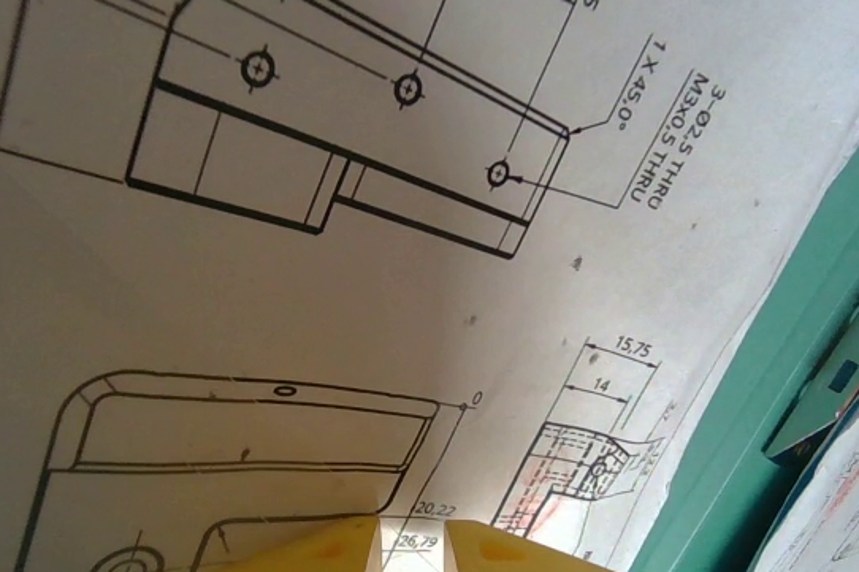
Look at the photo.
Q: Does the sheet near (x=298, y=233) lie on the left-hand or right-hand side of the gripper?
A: left
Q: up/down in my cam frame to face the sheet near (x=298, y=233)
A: up
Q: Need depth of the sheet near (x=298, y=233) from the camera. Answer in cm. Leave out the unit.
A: 6.3
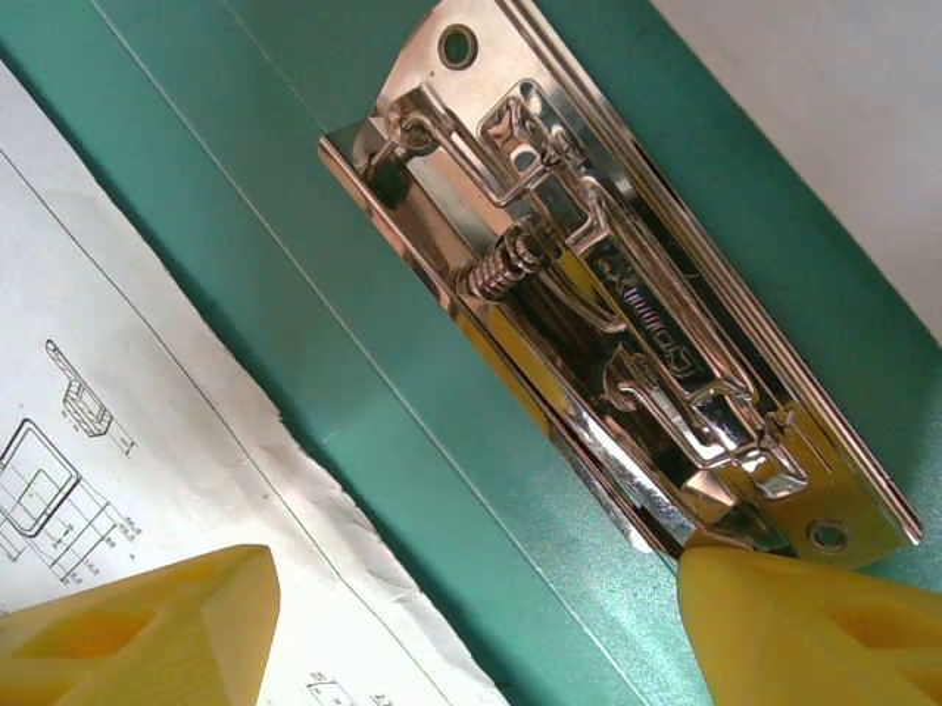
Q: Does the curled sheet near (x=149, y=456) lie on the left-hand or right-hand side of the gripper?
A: left
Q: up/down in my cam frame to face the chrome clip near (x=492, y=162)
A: up
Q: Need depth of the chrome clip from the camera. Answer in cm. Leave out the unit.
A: 8.2
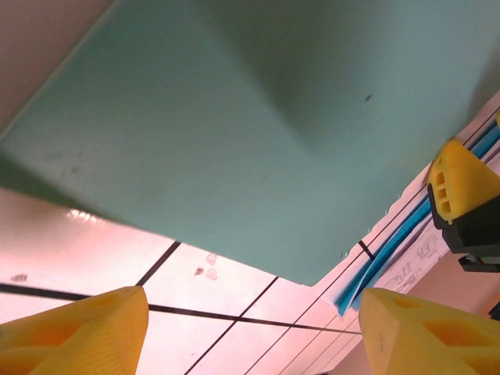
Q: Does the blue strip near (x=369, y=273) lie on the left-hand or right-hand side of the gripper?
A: right
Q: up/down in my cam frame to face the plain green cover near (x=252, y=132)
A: up
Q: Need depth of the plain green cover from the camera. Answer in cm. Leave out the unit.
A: 11.7
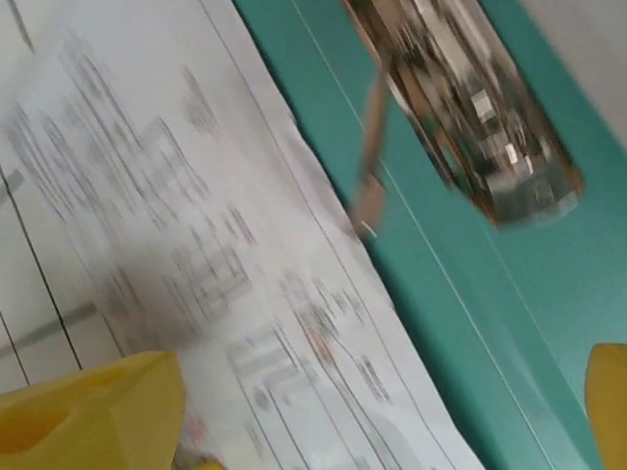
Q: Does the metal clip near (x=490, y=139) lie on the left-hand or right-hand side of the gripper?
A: right
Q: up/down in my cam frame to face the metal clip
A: up
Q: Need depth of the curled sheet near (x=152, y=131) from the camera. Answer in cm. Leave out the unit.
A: 24.8
